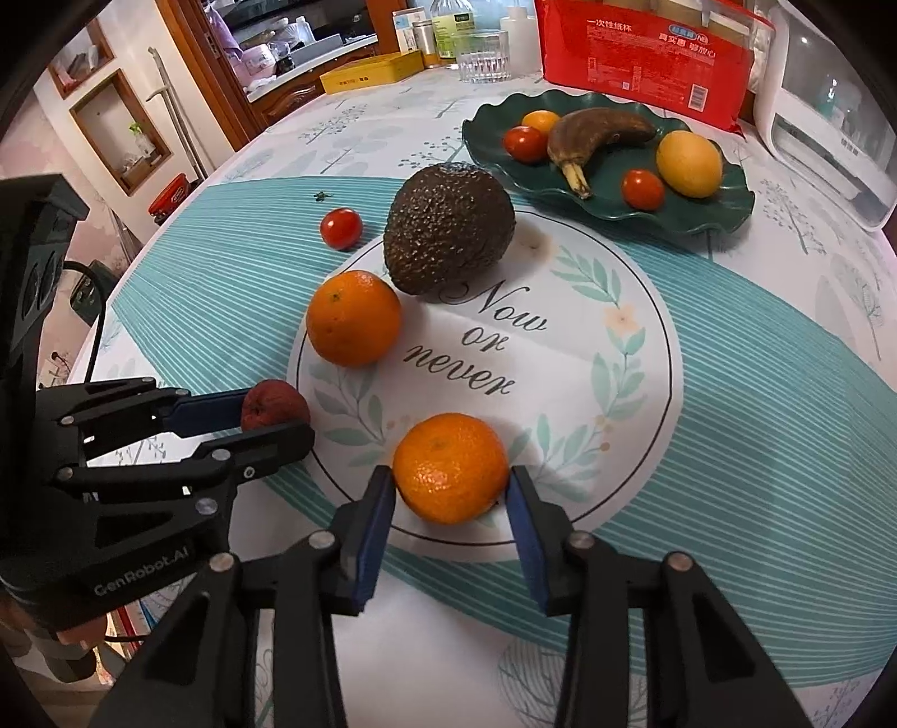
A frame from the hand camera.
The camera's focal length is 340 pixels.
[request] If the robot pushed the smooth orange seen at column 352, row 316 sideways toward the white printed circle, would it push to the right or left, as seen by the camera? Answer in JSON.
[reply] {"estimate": "right"}
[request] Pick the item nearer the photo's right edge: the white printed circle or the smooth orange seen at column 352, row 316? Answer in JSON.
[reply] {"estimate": "the white printed circle"}
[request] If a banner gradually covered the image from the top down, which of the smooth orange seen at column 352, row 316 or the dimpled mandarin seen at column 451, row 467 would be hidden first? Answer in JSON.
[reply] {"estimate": "the smooth orange"}
